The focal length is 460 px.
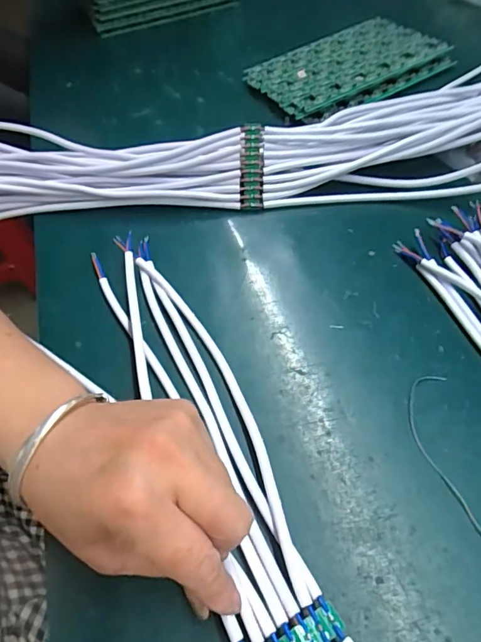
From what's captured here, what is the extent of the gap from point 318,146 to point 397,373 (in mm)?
220

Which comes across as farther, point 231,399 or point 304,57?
point 304,57

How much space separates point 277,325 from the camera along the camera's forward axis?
1.127 feet

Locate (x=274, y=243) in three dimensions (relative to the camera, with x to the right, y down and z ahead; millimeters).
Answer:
(29, -66, 392)

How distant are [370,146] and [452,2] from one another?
0.395m

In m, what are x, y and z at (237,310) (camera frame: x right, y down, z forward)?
(-0.002, -0.008, 0.353)

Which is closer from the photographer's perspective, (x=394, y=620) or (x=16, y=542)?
(x=394, y=620)

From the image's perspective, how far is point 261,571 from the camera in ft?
0.786

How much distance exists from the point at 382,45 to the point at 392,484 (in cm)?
51.7

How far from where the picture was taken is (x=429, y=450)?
28.4cm

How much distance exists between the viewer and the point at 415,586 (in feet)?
0.794

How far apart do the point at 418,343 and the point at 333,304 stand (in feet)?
0.219

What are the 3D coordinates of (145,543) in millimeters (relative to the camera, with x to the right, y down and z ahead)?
(-38, 88, 184)

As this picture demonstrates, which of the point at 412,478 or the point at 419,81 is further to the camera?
the point at 419,81

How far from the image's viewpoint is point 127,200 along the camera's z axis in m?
0.416

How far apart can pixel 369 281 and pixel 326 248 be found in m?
0.046

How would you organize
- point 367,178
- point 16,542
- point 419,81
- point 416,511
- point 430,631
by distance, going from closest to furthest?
point 430,631
point 416,511
point 16,542
point 367,178
point 419,81

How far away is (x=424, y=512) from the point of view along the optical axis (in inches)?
10.34

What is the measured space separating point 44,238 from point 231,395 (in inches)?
9.18

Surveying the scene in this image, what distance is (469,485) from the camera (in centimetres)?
27.1

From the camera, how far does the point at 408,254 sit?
37.0 cm

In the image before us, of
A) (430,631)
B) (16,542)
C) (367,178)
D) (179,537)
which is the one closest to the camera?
(179,537)

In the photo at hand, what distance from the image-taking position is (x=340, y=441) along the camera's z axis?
28.9cm
